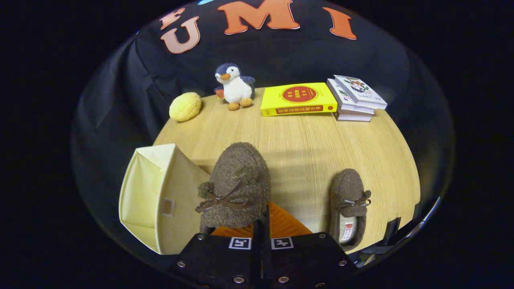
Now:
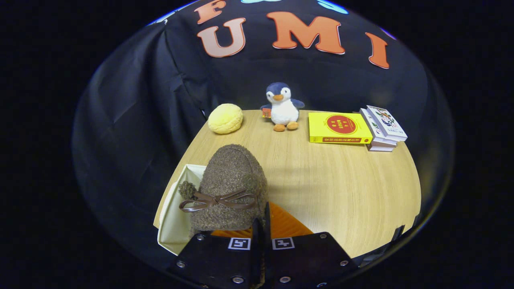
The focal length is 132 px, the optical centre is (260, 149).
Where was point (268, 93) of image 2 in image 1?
[216, 74]
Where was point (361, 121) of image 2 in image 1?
[324, 89]
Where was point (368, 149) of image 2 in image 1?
[337, 119]
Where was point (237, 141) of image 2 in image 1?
[195, 126]
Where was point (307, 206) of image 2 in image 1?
hidden
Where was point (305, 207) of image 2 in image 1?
hidden
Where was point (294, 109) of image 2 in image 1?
[246, 85]
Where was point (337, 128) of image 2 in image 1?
[293, 98]
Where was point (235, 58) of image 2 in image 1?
[194, 50]
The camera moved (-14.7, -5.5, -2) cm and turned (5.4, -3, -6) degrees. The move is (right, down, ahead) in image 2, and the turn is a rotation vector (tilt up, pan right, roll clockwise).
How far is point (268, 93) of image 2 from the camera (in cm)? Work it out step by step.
In image 1: (216, 74)
Lens distortion: too large to triangulate
Depth ≈ 47.8 cm
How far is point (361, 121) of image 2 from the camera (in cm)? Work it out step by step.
In image 1: (324, 89)
Lens distortion: too large to triangulate
Depth ≈ 44.1 cm
